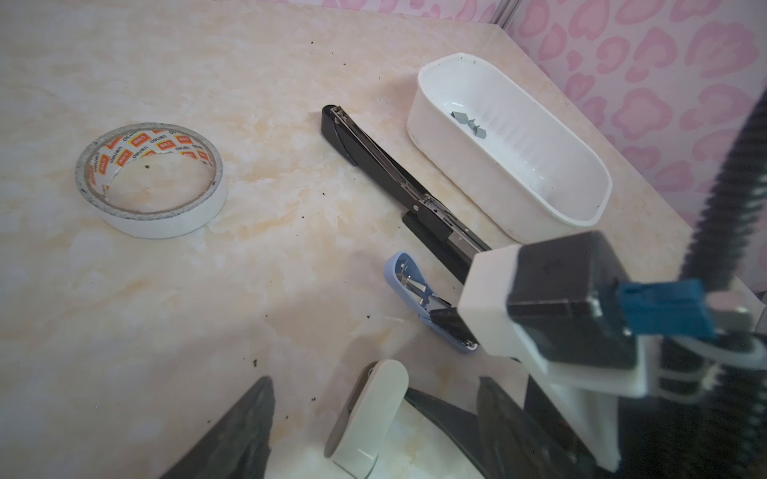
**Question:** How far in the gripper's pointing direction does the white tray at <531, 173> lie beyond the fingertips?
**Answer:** 0.324 meters

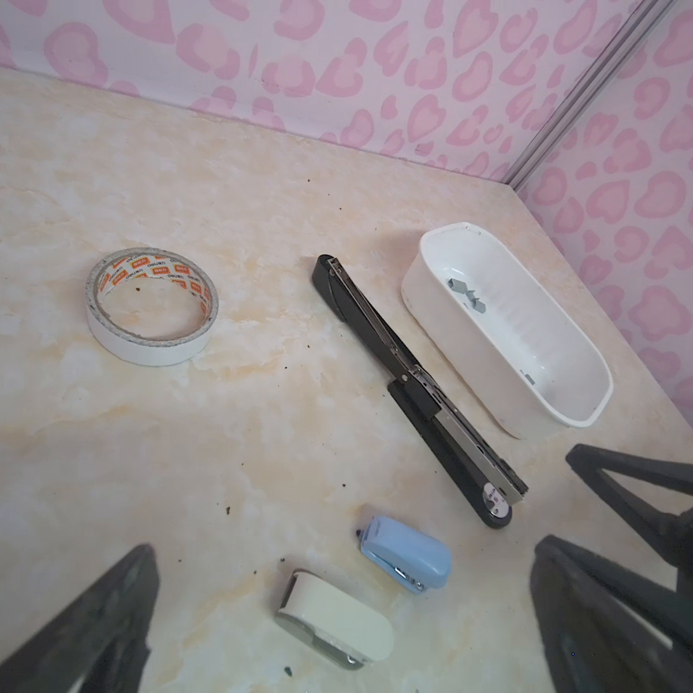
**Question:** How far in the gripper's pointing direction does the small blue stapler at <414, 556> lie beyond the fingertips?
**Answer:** 0.110 meters

